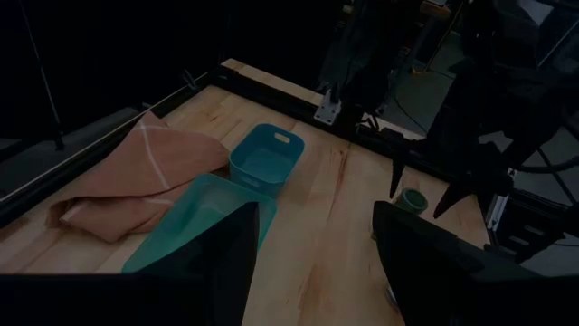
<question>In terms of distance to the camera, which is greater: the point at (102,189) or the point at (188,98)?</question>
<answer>the point at (188,98)</answer>
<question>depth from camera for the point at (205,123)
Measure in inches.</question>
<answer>roughly 24.9 inches</answer>
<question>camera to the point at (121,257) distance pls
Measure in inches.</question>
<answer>roughly 14.8 inches</answer>
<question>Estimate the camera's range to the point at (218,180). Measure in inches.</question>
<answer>roughly 17.1 inches</answer>
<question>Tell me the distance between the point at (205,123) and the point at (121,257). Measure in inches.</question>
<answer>roughly 13.1 inches</answer>
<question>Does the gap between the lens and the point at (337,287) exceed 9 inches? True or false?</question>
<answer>true</answer>
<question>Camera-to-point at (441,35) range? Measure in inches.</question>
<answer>roughly 151.1 inches</answer>
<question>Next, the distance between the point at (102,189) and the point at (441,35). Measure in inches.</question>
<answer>roughly 175.6 inches</answer>
